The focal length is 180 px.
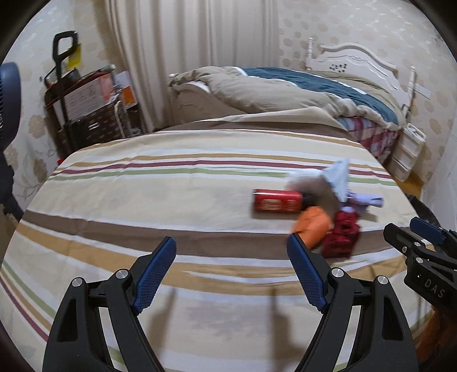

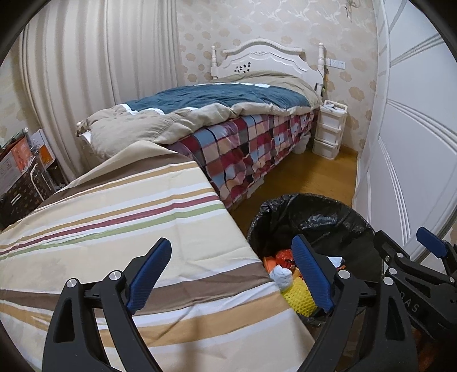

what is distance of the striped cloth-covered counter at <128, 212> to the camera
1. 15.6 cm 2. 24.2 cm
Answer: 2
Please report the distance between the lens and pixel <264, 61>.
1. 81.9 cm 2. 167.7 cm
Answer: 2
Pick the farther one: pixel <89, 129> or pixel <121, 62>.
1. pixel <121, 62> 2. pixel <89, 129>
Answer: 1
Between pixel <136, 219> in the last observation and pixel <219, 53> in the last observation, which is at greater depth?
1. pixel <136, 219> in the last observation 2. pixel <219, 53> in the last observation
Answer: 2
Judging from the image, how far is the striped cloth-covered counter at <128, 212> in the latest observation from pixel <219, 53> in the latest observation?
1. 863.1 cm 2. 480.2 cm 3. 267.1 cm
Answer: 3
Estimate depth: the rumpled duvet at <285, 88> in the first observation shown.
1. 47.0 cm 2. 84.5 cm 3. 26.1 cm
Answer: 1
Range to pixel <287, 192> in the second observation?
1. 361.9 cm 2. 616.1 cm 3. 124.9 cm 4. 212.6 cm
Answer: 3
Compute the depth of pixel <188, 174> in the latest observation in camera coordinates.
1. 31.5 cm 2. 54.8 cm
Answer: 1
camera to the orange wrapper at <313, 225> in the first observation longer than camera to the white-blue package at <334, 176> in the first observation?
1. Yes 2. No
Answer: 2
